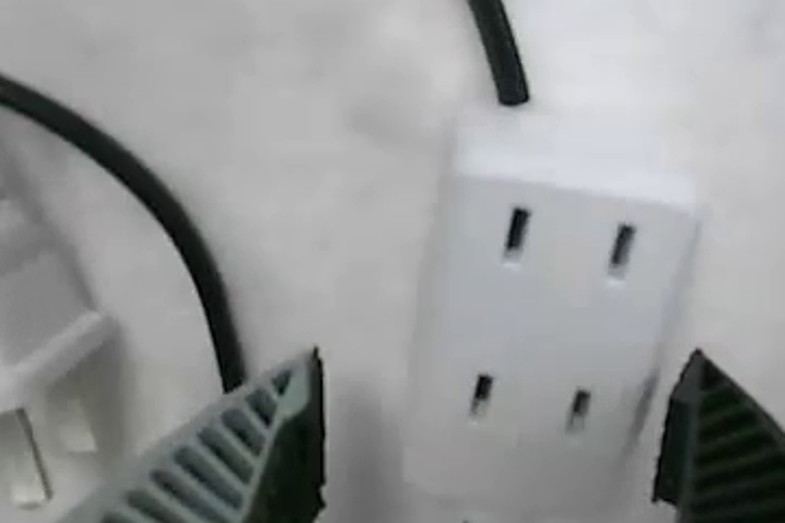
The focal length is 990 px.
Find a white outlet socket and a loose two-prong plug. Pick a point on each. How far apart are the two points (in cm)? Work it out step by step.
White outlet socket: pixel (552, 312), depth ≈ 12.7 cm
Loose two-prong plug: pixel (11, 336), depth ≈ 12.9 cm
Gap across the image ≈ 7.0 cm
Depth gap = 12.9 − 12.7 = 0.2 cm
Total distance = √(gap across the image² + depth gap²) = √(7.0² + 0.2²) = 7.0 cm
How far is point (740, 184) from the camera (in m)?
0.123
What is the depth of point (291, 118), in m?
0.122
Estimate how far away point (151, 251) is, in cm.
12.9
